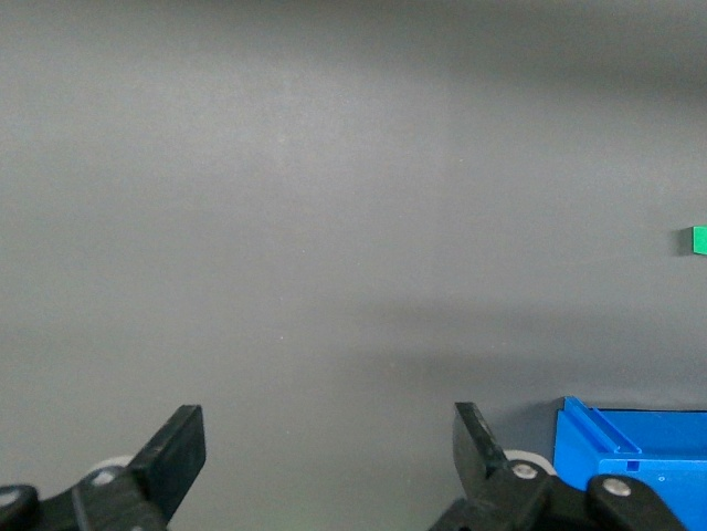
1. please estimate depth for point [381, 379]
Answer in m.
0.611m.
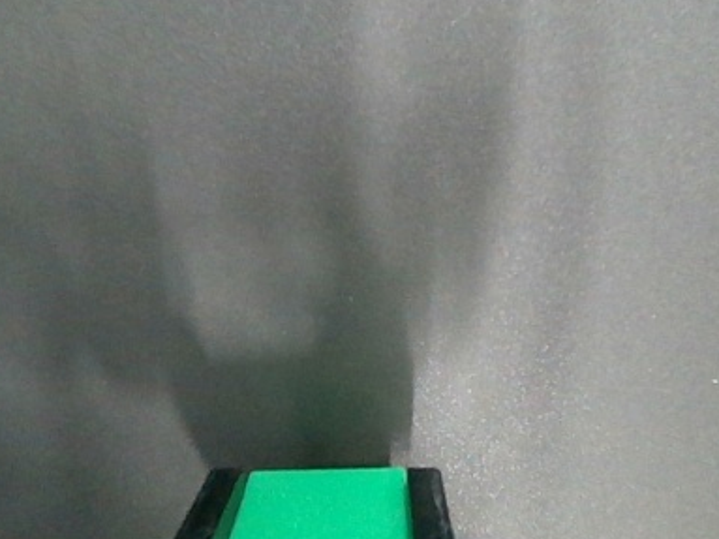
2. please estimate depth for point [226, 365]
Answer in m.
0.165m.
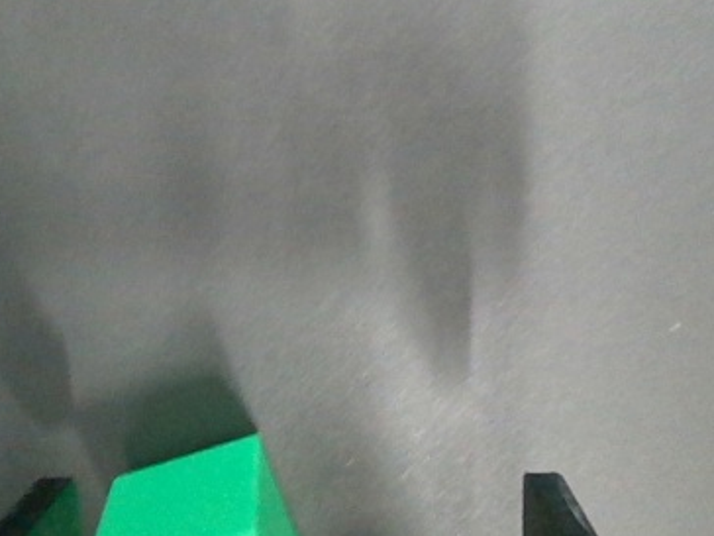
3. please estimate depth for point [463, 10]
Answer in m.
0.152m.
